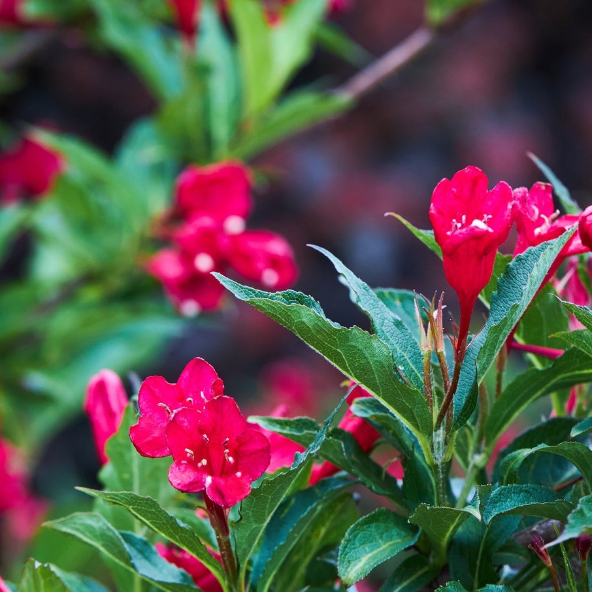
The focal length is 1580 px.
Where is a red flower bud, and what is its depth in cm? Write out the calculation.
Pixel: (105, 407)
Edges: (101, 462), (106, 370)
Span in the image = sqrt((106 - 101)^2 + (462 - 370)^2) = 92 px
Actual span: about 2.2 cm
Depth = focal length * actual span / span in the image = 1580 * 2.2 / 92 = 37.8 cm
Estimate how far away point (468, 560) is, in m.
0.320
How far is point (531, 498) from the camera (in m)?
0.299
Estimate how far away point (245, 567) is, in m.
0.329
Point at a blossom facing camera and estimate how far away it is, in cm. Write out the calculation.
Pixel: (470, 234)
Edges: (462, 349), (472, 166)
Span in the image = sqrt((472 - 462)^2 + (349 - 166)^2) = 183 px
Actual span: about 3.6 cm
Depth = focal length * actual span / span in the image = 1580 * 3.6 / 183 = 31.1 cm
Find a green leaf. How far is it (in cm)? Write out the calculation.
Pixel: (343, 349)
Edges: (218, 276), (431, 421)
Span in the image = sqrt((431 - 218)^2 + (421 - 276)^2) = 258 px
Actual span: about 4.8 cm
Depth = focal length * actual span / span in the image = 1580 * 4.8 / 258 = 29.4 cm
